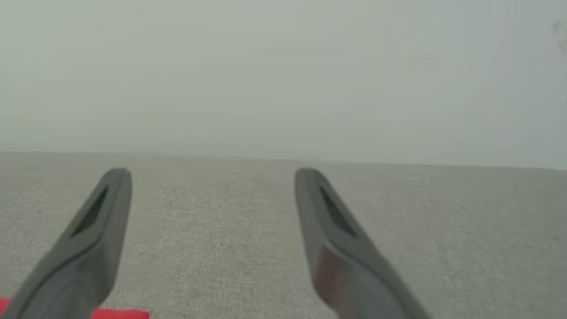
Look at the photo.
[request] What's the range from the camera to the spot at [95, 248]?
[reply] 7.6 cm
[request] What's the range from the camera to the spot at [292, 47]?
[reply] 60.3 cm
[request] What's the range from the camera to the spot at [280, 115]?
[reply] 64.9 cm
